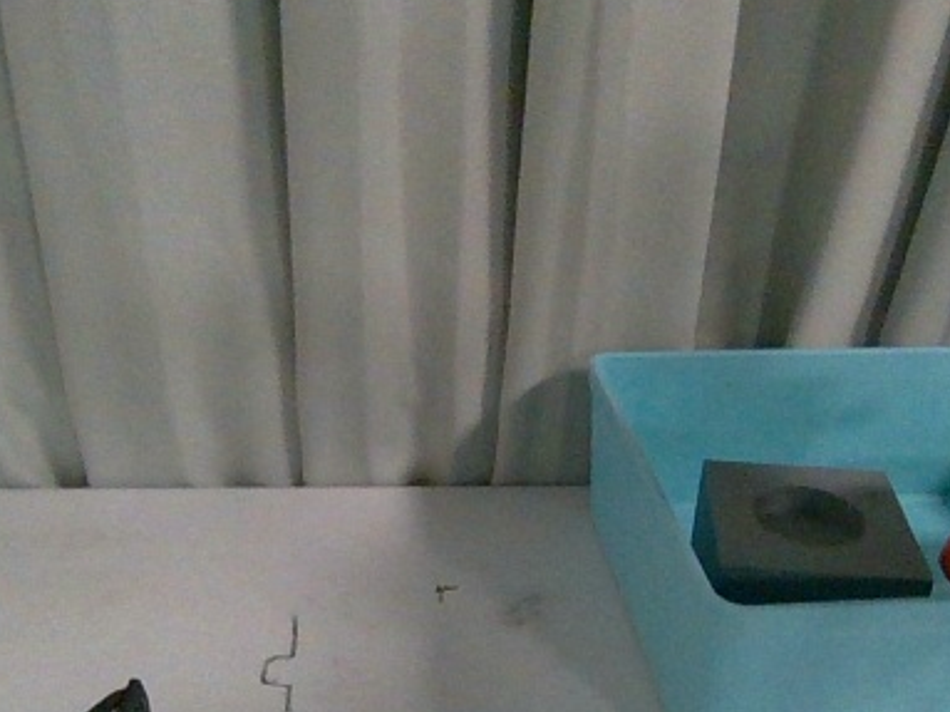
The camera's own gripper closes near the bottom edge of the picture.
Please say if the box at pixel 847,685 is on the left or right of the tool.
right
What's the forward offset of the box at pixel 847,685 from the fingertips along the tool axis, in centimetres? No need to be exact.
22 centimeters
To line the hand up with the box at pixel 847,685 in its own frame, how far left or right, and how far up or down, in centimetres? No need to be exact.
15 centimeters right, 19 centimeters down
